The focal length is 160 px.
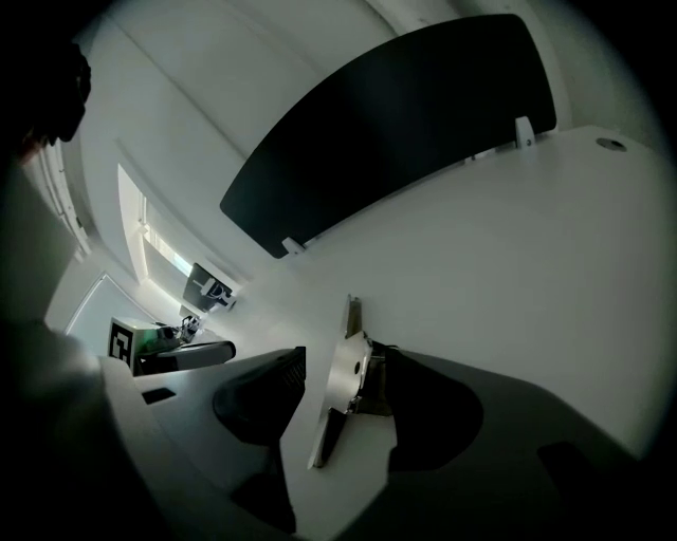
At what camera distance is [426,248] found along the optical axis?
0.599 feet

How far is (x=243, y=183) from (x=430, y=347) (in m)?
0.44

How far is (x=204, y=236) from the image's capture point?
573 millimetres

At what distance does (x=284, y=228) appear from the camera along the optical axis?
0.40 meters

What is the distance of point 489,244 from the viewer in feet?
0.43

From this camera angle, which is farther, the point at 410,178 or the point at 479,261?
the point at 410,178

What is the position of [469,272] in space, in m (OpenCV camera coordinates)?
(0.124, 0.005, 0.130)

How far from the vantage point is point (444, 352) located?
10.4cm

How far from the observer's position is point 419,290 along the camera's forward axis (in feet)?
0.51

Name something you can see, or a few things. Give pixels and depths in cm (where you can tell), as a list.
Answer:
- white tabletop (508, 242)
- dark panel (402, 128): 20.7 cm

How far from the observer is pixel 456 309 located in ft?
0.39

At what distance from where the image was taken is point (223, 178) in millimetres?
411

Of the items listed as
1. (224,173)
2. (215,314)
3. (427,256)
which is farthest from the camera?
(215,314)

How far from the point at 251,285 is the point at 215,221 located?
297 millimetres

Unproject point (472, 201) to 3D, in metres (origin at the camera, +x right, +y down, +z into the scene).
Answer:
(0.183, -0.092, 0.177)

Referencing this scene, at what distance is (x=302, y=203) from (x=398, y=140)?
0.23 m

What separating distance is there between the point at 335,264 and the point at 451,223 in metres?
0.20

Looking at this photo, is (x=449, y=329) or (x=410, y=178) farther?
(x=410, y=178)
